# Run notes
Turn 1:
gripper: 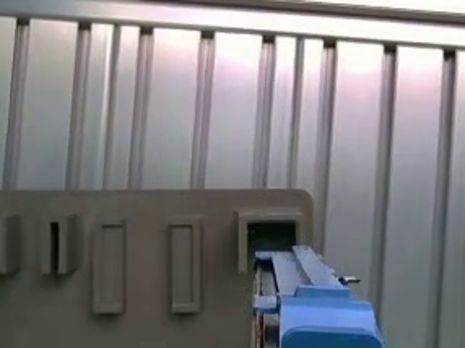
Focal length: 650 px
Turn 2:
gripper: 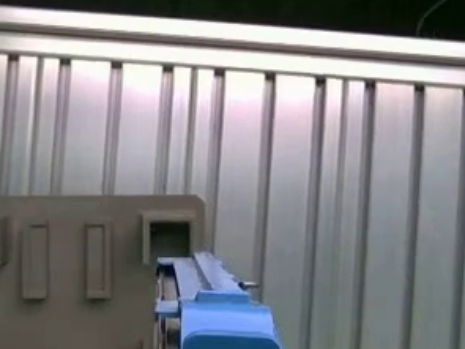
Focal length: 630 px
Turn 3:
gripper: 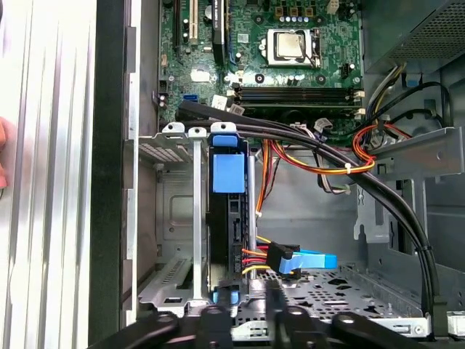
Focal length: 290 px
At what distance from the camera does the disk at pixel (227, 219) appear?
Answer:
Approx. 197 mm.
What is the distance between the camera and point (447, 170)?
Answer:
Approx. 214 mm.
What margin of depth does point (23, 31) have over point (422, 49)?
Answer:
Approx. 58 mm.
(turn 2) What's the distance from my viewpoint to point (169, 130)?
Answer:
Approx. 477 mm.
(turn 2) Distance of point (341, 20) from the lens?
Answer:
Approx. 1301 mm.
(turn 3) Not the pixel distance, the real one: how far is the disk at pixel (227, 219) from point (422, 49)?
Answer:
Approx. 283 mm.
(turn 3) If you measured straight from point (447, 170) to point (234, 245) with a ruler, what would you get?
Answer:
Approx. 169 mm.
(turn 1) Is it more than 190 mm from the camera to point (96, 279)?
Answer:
Yes.
